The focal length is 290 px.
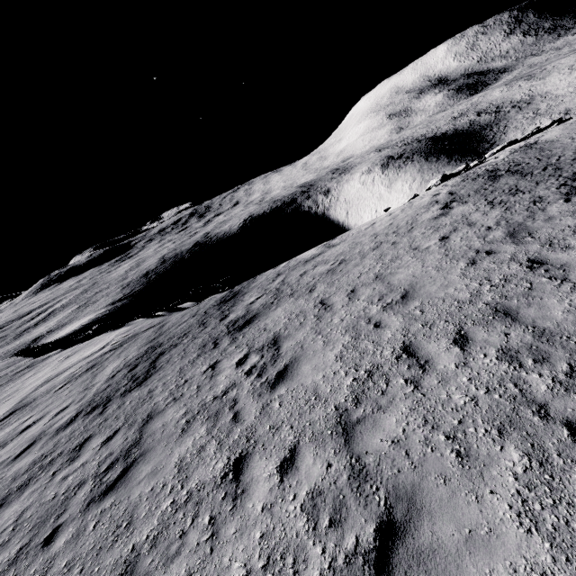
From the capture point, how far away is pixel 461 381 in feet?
16.5

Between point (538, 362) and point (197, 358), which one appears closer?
point (538, 362)

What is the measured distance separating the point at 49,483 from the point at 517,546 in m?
9.69

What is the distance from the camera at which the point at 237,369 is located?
8.38 m

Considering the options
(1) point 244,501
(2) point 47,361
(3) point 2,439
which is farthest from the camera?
(2) point 47,361

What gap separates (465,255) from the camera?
28.7ft

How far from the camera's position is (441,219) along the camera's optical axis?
1230 centimetres

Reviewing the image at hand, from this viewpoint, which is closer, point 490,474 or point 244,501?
point 490,474

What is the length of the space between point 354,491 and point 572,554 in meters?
2.29

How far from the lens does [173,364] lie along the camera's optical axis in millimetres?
10445

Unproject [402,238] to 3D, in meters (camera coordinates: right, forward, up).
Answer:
(4.83, 12.13, 2.07)

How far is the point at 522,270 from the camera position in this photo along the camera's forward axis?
6.99 metres

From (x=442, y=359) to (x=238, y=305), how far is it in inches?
366

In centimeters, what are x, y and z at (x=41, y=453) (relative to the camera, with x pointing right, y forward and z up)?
(-748, 875, -502)

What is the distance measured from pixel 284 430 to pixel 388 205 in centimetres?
7696

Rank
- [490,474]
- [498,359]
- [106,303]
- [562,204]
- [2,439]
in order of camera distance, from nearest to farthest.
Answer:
[490,474]
[498,359]
[562,204]
[2,439]
[106,303]

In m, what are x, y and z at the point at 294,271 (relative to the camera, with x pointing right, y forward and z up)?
(0.34, 14.43, 0.83)

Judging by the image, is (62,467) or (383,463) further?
(62,467)

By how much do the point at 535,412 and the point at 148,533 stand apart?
6.43m

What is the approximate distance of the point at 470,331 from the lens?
19.5ft

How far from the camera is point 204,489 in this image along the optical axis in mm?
5227

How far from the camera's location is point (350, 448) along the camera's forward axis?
4.76 metres

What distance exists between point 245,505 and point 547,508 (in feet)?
13.1
